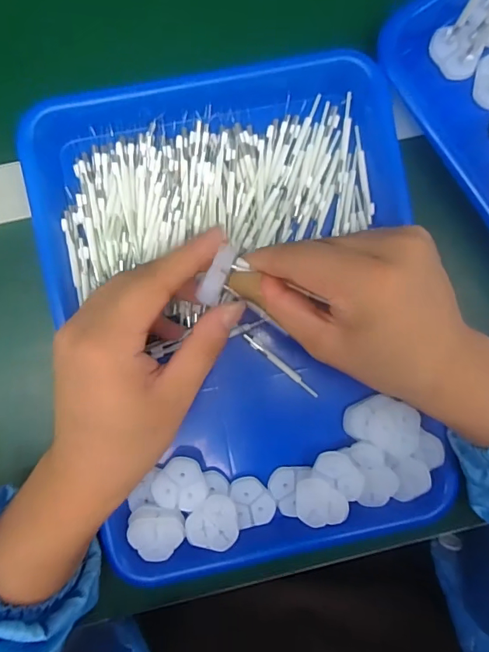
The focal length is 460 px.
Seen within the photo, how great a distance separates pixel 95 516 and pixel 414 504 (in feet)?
0.72

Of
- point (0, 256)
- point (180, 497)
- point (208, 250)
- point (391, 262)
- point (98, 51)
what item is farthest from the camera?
point (98, 51)

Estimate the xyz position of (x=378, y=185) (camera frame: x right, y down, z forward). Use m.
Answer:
(0.096, -0.101, 0.332)

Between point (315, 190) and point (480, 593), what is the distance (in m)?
0.30

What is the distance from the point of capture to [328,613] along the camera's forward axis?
358 mm

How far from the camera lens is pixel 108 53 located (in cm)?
103.9

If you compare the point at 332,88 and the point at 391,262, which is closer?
the point at 391,262

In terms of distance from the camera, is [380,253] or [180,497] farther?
[180,497]

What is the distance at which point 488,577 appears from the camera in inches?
13.00

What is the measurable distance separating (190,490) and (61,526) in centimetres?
9.4

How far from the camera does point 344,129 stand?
13.13 inches

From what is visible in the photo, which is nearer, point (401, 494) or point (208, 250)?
point (208, 250)

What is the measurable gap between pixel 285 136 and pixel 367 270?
157 mm

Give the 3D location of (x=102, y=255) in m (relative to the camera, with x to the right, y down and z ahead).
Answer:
(-0.097, -0.048, 0.319)

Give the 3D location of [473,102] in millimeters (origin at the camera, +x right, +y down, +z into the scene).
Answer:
(168, -165, 342)

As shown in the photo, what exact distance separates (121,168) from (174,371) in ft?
0.50

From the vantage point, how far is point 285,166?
1.087 ft

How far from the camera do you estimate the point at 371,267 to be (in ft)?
0.73

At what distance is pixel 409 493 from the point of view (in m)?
0.33

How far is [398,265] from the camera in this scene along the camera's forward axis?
0.722 ft

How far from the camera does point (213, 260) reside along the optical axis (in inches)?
10.03

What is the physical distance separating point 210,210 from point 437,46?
201 mm

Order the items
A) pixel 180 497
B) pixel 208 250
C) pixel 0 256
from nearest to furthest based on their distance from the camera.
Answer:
pixel 208 250 < pixel 180 497 < pixel 0 256
